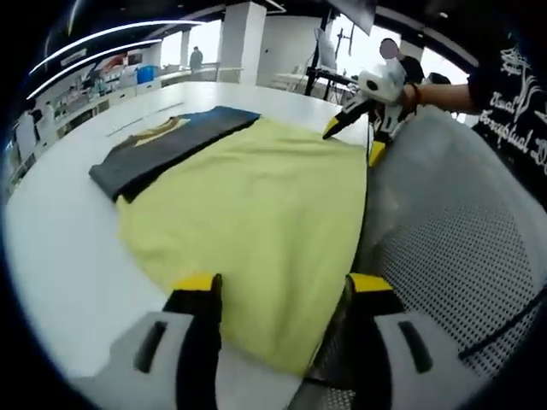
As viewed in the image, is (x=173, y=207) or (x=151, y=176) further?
(x=151, y=176)

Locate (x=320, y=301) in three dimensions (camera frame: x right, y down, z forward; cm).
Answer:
(2.9, 7.3, 11.7)

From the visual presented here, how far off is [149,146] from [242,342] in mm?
314

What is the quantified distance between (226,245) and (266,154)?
0.519ft

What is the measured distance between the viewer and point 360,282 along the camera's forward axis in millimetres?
97

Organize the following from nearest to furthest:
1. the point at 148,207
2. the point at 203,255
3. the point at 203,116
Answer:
1. the point at 203,255
2. the point at 148,207
3. the point at 203,116

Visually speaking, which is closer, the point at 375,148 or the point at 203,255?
the point at 203,255

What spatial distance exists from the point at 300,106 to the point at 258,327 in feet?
1.92

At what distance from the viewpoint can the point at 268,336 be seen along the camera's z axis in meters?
0.09

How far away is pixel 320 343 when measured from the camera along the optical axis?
92 millimetres

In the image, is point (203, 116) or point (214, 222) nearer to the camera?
point (214, 222)

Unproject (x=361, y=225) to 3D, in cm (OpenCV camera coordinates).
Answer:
(9.0, 2.7, 18.7)

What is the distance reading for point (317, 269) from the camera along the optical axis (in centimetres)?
13.7

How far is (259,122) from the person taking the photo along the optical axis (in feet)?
1.14

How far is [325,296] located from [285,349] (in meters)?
0.05

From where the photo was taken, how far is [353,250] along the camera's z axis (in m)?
0.15

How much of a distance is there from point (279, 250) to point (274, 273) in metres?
0.02

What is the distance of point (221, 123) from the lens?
0.32 metres

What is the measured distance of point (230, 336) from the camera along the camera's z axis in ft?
0.30

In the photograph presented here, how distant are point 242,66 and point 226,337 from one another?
4.58 meters

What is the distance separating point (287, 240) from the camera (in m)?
0.15

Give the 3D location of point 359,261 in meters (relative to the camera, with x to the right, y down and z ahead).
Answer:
(0.073, 0.056, 0.152)

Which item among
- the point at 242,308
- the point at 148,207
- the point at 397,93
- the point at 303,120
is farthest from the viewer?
the point at 303,120
